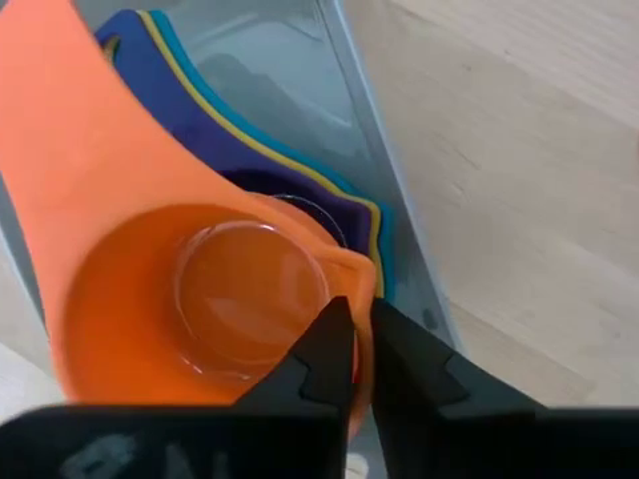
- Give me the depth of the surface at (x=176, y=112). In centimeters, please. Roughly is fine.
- 13 cm
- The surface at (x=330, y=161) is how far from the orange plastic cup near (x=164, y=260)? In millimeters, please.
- 87 mm
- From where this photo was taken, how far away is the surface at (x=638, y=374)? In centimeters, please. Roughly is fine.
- 18 cm
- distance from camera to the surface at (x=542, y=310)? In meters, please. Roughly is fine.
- 0.18 m
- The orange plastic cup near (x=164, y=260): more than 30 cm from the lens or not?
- no
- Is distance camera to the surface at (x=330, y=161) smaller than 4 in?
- no
